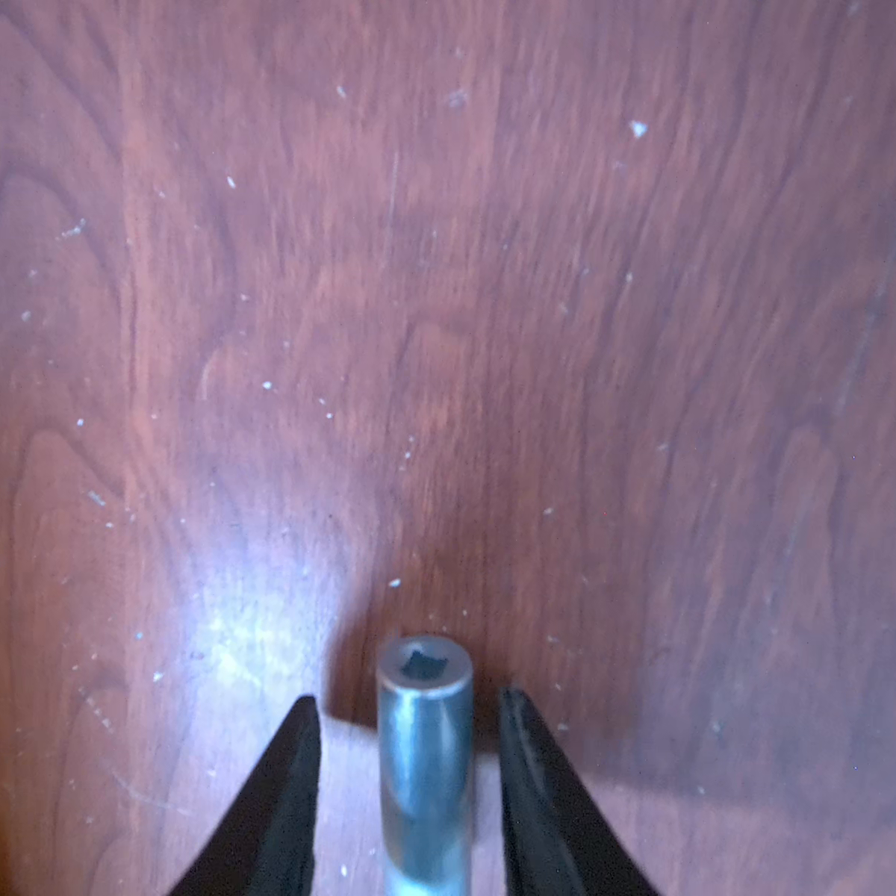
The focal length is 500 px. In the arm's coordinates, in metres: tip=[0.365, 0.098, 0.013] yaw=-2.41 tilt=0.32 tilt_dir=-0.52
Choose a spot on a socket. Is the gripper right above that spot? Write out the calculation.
Socket: at (426, 744)
Where the gripper would land: (424, 729)
Error right in the image ~ 0.001 m
Error up in the image ~ 0.006 m (measured in the arm's xy plane; from this camera angle, the point appears below the landing spot)
Image right, in the arm's axes = (cos(yaw), sin(yaw)) = (cos(-2.41), sin(-2.41)) = (-0.744, -0.668)
Image up, in the arm's axes = (-sin(yaw), cos(yaw)) = (0.668, -0.744)
Move = error right * image right + error up * image up = 0.001 * (-0.744, -0.668) + 0.006 * (0.668, -0.744) = (0.003, -0.005) m
New position = tip + move = (0.365, 0.098) + (0.003, -0.005) = (0.368, 0.093) m
Distance to move = sqrt(0.003**2 + (-0.005)**2) = 0.006 m
Lined up (within 0.02 m)? 0.006 < 0.02, so yes
